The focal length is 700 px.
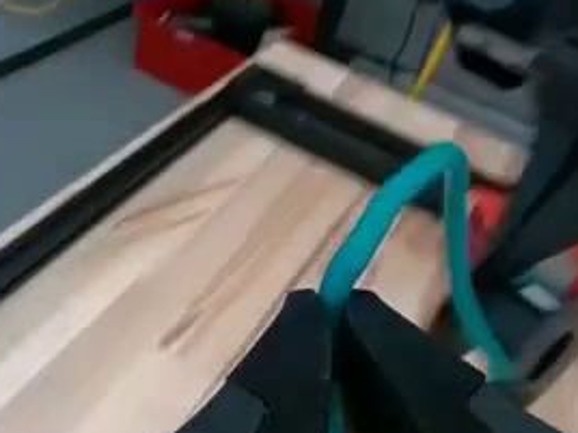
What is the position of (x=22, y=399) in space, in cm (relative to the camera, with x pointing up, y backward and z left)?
(-10.4, -39.0, 15.2)

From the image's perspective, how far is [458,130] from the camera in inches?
29.38

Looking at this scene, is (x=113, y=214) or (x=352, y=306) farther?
(x=113, y=214)

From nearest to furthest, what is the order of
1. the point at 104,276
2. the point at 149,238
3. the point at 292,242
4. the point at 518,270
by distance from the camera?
the point at 518,270 < the point at 104,276 < the point at 149,238 < the point at 292,242

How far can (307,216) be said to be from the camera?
0.578 m

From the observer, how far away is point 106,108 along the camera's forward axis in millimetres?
2020

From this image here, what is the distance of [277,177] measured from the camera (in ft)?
2.000

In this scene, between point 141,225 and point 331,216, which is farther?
point 331,216

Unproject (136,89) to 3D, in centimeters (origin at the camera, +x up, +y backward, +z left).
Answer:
(39.4, -213.9, 47.3)

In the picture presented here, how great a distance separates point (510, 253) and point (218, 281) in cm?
27.7

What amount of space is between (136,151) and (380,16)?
2.485 meters

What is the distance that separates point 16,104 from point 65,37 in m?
0.443

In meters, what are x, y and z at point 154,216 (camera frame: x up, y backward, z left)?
(0.000, -0.532, 0.104)

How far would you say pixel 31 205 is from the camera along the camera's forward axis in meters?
1.640

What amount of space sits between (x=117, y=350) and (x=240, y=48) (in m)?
1.927

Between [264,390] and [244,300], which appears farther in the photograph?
[244,300]

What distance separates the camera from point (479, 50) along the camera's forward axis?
321 millimetres

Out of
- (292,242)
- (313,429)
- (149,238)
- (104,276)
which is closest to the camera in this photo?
(313,429)

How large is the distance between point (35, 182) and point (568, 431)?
59.08 inches

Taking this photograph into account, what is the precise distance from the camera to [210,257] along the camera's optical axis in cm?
51.5

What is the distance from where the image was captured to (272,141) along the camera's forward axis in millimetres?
650

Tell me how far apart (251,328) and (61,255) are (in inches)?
5.56

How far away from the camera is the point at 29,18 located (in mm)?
2313
